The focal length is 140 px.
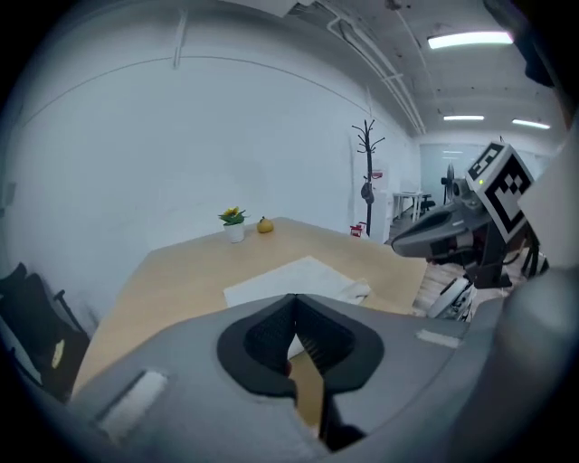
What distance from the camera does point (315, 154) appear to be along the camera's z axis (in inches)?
49.83

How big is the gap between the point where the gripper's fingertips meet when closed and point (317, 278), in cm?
27.3

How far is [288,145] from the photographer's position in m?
1.078

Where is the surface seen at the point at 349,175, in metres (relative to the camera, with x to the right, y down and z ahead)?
(0.747, -0.663, 1.655)

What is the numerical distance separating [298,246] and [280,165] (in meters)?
0.790

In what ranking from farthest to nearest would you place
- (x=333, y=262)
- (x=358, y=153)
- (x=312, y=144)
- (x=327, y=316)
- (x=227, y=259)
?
(x=358, y=153) → (x=312, y=144) → (x=227, y=259) → (x=333, y=262) → (x=327, y=316)

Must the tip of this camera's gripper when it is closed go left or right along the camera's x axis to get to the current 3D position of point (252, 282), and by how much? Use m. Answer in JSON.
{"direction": "left", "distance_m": 0.121}

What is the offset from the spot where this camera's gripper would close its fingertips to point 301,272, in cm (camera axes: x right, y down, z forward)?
(1.9, 8.5, 28.5)

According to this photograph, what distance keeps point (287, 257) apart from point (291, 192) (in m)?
0.814

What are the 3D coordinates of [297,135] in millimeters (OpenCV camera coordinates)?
(42, -829, 1106)

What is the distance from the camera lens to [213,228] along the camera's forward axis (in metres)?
0.881

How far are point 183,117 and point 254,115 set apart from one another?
0.517 meters

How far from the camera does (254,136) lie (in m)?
0.906

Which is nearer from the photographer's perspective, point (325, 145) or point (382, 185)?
point (325, 145)

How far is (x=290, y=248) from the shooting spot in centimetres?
56.9

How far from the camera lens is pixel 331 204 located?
5.024ft

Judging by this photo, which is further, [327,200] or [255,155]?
[327,200]

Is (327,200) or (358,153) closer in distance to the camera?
(327,200)

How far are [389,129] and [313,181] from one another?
2802 mm

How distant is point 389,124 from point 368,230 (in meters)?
2.717

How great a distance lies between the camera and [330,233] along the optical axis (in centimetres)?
68.3

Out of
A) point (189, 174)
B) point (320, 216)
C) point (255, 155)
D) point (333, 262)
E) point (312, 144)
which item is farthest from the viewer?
point (320, 216)

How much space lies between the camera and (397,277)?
0.306 metres

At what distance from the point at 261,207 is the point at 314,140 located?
0.865m

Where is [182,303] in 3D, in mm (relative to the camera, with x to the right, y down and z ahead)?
(-294, 206, 278)

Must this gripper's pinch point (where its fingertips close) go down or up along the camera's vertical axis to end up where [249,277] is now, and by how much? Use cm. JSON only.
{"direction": "down", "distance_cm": 10.3}

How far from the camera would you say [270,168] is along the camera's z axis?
3.395 ft
